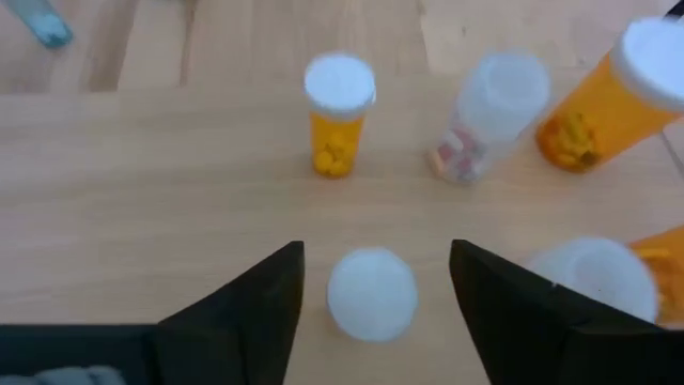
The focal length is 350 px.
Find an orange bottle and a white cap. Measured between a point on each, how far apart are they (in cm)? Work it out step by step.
Orange bottle: pixel (625, 102), depth ≈ 14.6 cm
White cap: pixel (338, 78), depth ≈ 12.8 cm
Gap in the image plane ≈ 12.2 cm
Depth gap = 14.6 − 12.8 = 1.8 cm
Distance = √(gap in the image plane² + depth gap²) = √(12.2² + 1.8²) = 12.3 cm
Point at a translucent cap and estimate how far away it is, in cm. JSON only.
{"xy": [592, 265], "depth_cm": 10.8}
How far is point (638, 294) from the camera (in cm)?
10.4
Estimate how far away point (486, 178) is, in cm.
18.7
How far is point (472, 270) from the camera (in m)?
0.09
